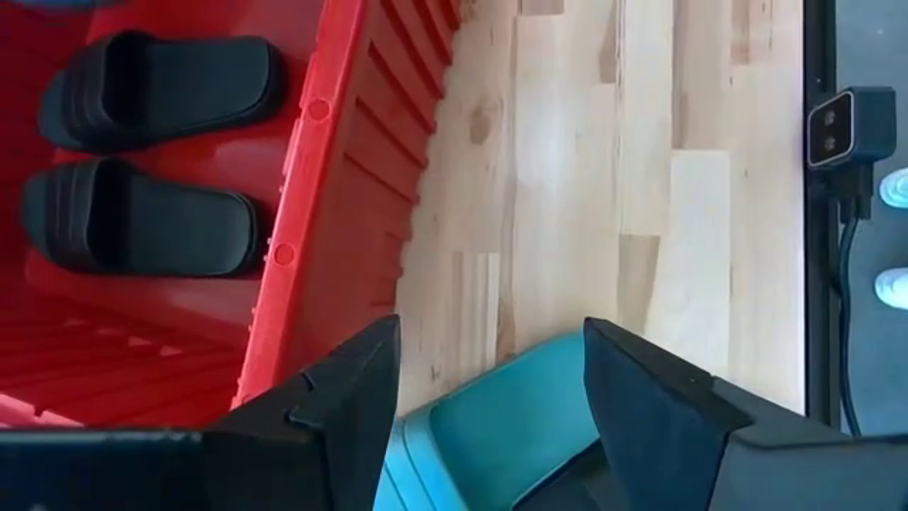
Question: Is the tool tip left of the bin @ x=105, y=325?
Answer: No.

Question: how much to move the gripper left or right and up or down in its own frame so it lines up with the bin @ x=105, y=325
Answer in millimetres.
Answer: Left by 322 mm / down by 137 mm.

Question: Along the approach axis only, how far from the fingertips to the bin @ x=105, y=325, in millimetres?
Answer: ~260 mm.

